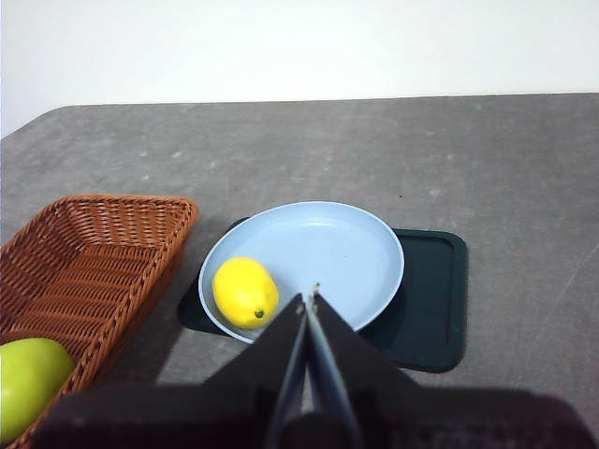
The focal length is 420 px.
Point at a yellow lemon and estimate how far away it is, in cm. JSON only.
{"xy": [244, 289], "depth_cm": 35.2}
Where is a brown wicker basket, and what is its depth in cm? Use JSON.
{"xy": [92, 262], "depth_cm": 48.3}
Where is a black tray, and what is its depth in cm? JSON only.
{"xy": [416, 332], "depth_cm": 35.9}
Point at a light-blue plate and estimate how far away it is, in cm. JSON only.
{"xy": [333, 245], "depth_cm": 44.5}
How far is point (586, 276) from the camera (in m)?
0.387
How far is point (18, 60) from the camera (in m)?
0.886
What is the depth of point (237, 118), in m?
0.759
